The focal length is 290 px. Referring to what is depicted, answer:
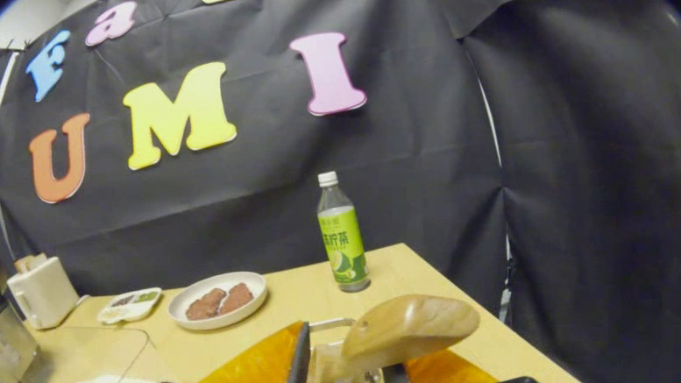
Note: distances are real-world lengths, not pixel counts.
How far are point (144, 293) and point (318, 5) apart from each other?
1096mm

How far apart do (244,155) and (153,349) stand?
0.578m

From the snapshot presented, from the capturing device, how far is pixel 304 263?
0.744 metres

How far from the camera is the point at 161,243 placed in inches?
26.43

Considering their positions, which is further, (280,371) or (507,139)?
(507,139)

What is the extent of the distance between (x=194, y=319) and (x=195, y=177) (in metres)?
0.462

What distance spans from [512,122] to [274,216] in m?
0.738

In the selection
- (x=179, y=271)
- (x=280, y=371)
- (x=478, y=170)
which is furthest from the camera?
(x=478, y=170)

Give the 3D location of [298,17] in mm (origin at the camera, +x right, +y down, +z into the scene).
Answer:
(-133, -653, 751)

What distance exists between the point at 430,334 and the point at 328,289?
41.4cm

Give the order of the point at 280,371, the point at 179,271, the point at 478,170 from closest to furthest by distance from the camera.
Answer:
the point at 280,371
the point at 179,271
the point at 478,170

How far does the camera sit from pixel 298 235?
743 mm

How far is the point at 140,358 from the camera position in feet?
0.891

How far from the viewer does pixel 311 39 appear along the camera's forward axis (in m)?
0.743

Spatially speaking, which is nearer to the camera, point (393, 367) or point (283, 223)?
point (393, 367)

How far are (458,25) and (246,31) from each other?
0.684 meters

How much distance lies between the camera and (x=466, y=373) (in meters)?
0.077

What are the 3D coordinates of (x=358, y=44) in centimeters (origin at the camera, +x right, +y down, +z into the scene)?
(5.4, -50.8, 74.3)

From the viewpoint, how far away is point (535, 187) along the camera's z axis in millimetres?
657

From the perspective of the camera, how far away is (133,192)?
663 millimetres

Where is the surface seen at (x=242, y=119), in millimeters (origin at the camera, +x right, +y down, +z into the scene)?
(-274, -234, 736)

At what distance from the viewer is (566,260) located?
57.1 cm

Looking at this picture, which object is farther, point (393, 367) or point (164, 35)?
point (164, 35)
